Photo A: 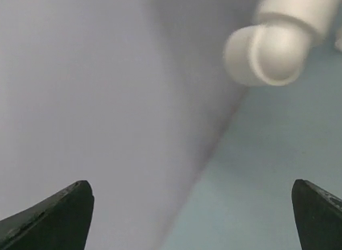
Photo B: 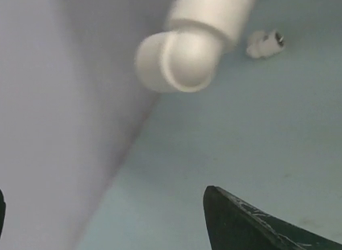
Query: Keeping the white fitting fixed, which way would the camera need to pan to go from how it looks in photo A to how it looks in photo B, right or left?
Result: right
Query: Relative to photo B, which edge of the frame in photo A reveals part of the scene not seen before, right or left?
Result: left
